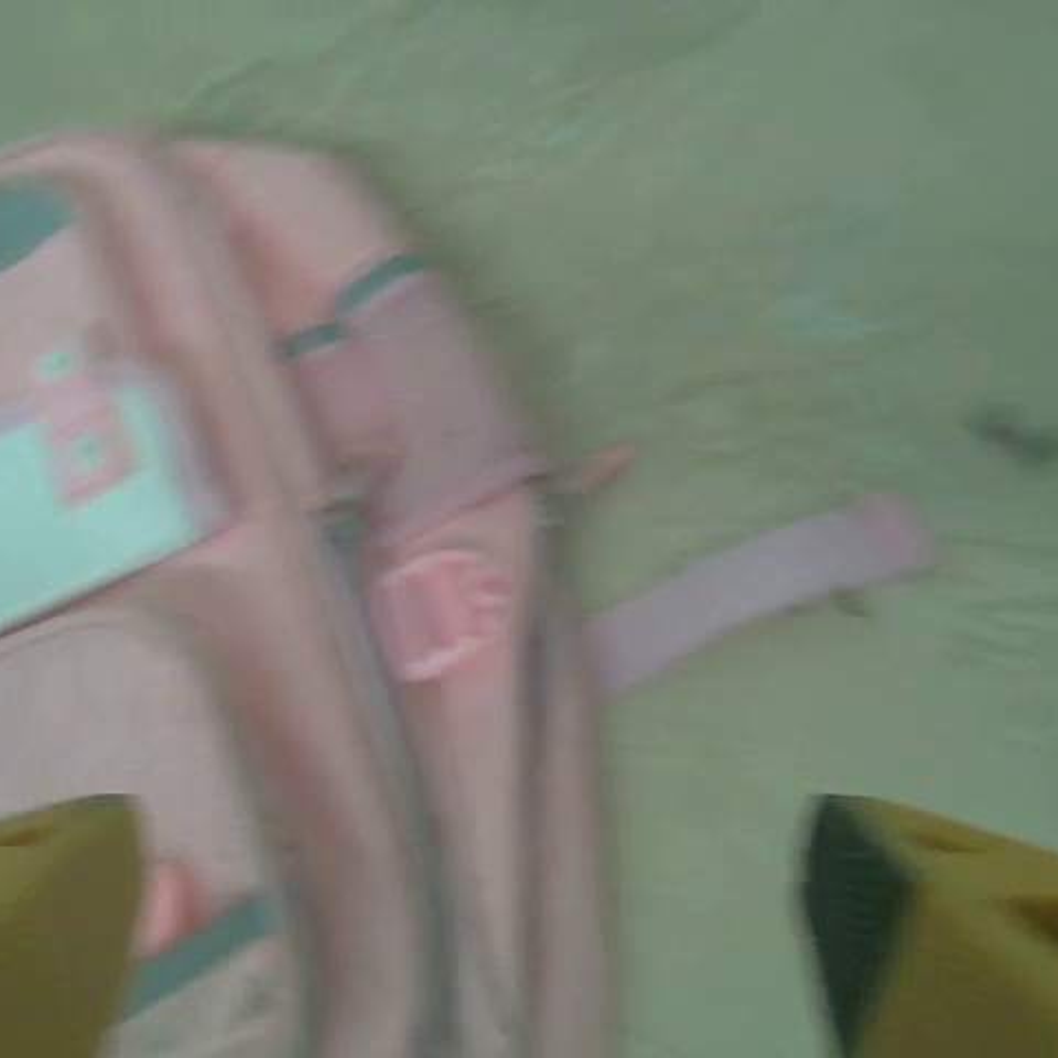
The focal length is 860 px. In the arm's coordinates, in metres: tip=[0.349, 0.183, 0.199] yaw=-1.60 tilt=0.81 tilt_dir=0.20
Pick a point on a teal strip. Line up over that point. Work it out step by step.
Teal strip: at (184, 964)
Spot straight below the gripper: (629, 831)
Error right in the picture ≈ -0.095 m
Error up in the picture ≈ -0.028 m
Picture right, in the arm's axes = (cos(yaw), sin(yaw)) = (cos(-1.60), sin(-1.60)) = (-0.029, -1.000)
Picture up, in the arm's axes = (-sin(yaw), cos(yaw)) = (1.000, -0.029)
Move = error right × picture right + error up × picture up = -0.095 × (-0.029, -1.000) + (-0.028) × (1.000, -0.029) = (-0.025, 0.096) m
Goal = tip + move = (0.349, 0.183) + (-0.025, 0.096) = (0.324, 0.279) m
Length of the move = √((-0.025)² + 0.096²) = 0.099 m
Already lined up (within 0.02 m)? 0.099 ≥ 0.02, so no
